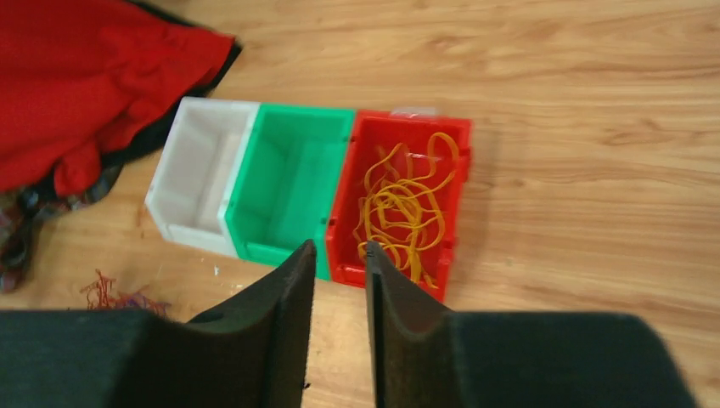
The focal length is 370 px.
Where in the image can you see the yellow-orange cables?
(407, 212)

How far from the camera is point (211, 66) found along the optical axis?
0.549 meters

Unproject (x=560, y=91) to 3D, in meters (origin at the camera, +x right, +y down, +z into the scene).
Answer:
(0.230, -0.124, 0.408)

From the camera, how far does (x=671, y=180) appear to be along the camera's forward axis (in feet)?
1.159

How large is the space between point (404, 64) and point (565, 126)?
0.209m

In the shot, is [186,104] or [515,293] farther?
[186,104]

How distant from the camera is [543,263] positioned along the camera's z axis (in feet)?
1.201

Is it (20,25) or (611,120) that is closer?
(611,120)

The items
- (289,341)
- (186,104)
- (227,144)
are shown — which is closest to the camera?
(289,341)

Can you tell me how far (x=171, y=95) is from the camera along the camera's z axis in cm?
53.2

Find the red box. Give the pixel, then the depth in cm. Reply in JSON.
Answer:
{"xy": [344, 212], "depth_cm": 36.8}

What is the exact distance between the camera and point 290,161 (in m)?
0.479

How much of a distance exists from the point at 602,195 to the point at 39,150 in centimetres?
71.3

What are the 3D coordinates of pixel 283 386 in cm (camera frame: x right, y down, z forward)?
(-1.7, 4.1, 8.2)

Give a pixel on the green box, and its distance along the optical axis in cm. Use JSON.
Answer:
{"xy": [289, 195], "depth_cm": 46.8}

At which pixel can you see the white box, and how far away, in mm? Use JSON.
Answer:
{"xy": [195, 187], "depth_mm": 499}

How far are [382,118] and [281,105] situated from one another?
0.403ft

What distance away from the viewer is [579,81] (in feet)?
1.328

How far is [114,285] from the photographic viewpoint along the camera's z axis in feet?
1.700

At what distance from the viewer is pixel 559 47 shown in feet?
1.384

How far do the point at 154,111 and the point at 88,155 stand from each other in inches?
4.55
